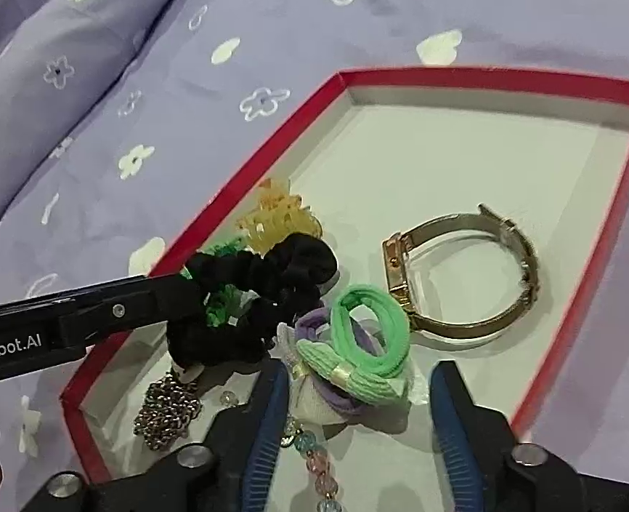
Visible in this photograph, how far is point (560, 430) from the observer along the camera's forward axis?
0.122 metres

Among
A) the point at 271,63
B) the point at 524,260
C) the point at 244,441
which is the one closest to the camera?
the point at 244,441

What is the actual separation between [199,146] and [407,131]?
6.98 inches

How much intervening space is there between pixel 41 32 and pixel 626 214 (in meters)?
0.715

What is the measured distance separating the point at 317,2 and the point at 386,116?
201 mm

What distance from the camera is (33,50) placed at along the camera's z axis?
502 millimetres

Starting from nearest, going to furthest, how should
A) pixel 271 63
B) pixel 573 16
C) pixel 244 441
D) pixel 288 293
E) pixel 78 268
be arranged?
pixel 244 441 → pixel 288 293 → pixel 573 16 → pixel 78 268 → pixel 271 63

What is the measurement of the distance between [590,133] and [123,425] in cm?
29.3

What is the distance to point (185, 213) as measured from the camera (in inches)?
12.09

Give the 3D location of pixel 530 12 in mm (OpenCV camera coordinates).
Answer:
(147, -170, 251)

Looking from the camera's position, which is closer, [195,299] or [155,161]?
[195,299]

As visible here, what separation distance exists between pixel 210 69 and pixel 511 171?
34.8 centimetres

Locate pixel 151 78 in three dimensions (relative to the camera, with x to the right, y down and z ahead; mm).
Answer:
(-210, -221, 509)

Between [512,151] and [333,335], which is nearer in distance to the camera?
[333,335]

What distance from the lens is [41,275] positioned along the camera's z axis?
362 millimetres

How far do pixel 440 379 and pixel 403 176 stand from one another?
15.1cm

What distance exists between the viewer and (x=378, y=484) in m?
0.141

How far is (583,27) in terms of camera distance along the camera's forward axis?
22.0 centimetres

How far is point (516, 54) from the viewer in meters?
0.248

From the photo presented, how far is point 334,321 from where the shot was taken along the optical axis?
0.560ft

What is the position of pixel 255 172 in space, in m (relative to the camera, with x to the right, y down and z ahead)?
(-0.038, -0.053, 0.281)

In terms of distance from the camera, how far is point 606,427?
4.52 inches
